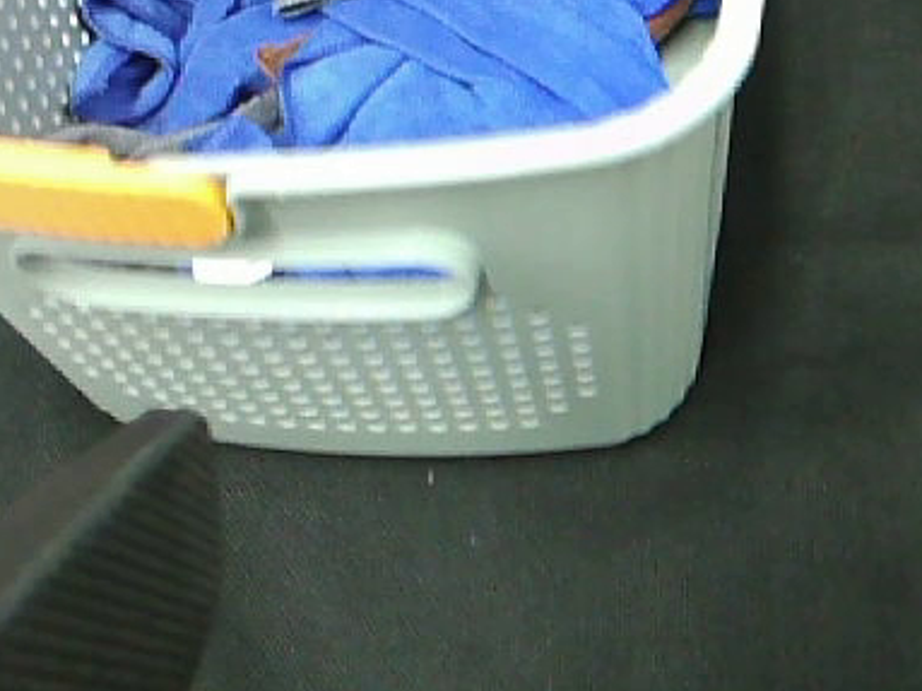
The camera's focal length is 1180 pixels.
Which side of the fingers is the blue cloth near (521, 37) on, and how far over in m?
left 0.020

The blue cloth near (521, 37): still ahead of the fingertips after they advance 0.8 meters in the direction they face?
nope

